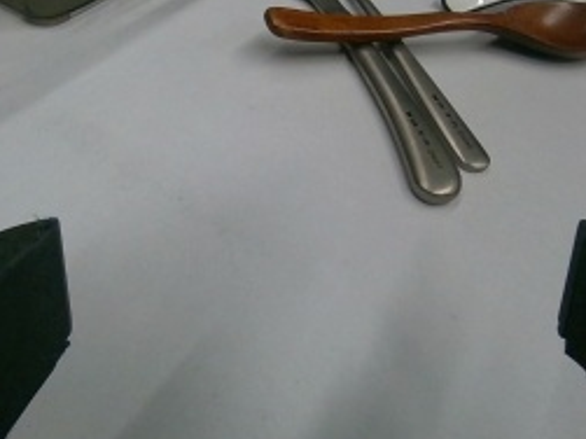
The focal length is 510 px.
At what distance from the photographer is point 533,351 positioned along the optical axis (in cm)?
15.0

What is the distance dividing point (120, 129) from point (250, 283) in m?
0.07

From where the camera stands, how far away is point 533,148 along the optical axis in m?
0.21

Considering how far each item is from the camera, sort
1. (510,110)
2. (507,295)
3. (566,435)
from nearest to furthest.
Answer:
(566,435) < (507,295) < (510,110)

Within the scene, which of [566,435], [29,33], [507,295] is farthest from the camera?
[29,33]

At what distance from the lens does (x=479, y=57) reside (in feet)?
0.79

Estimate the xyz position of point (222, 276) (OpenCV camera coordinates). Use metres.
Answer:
(-0.020, 0.016, 0.147)

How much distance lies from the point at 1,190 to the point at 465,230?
15.0 cm

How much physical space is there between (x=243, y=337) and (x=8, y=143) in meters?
0.10

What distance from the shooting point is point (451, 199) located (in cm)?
17.8

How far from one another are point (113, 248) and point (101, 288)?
0.043 ft

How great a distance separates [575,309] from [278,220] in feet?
0.31

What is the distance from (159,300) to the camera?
139 millimetres

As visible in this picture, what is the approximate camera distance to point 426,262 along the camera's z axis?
162mm

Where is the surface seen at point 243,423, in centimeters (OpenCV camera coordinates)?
(-1.2, 4.9, 12.3)

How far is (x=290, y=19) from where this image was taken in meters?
0.20

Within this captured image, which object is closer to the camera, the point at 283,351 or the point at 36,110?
the point at 283,351

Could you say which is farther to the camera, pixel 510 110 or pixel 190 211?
pixel 510 110

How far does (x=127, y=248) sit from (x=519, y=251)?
12.6 centimetres

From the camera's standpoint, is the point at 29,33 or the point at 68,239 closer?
the point at 68,239

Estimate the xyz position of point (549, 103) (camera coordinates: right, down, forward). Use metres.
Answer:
(0.113, -0.051, 0.226)

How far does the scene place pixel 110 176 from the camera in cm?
16.2

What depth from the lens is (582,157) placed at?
20.7 cm
